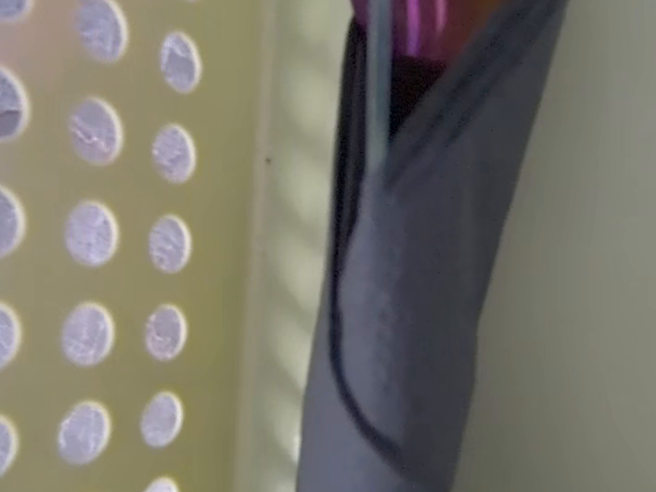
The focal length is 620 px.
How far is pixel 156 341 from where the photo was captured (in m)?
0.113

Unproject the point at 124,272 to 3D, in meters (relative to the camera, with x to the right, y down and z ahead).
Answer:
(-0.034, 0.005, 0.108)

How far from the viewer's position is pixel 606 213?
0.296 ft

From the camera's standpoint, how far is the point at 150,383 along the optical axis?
4.40 inches

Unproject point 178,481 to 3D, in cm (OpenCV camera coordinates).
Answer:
(-2.9, 4.3, 11.7)

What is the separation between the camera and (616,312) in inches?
3.48

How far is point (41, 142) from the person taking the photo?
0.097 metres

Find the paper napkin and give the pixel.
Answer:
[400, 398]

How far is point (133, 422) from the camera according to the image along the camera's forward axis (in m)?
0.109

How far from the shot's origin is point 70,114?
0.101 m

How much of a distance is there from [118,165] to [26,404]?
0.038 m

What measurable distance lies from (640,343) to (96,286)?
0.276ft

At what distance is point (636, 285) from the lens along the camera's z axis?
87 millimetres
